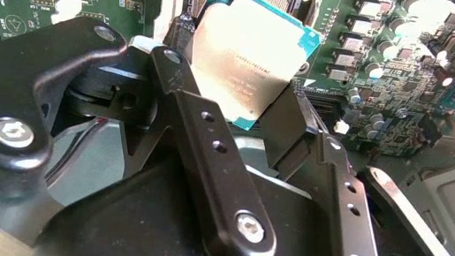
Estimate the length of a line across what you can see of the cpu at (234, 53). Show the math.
True span ≈ 4.0 cm
Edges: (196, 30), (286, 84)
Span in pixels = √((286 - 196)² + (84 - 30)²) = 105 px
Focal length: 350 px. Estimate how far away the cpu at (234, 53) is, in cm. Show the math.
Depth = focal length · true span / span in pixels = 350 · 4.0 / 105 = 13.3 cm
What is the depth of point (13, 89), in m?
0.065
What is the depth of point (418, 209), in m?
0.224
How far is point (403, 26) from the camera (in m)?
0.193
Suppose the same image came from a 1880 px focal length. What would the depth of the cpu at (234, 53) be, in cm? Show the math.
Depth = focal length · true span / span in pixels = 1880 · 4.0 / 105 = 71.6 cm
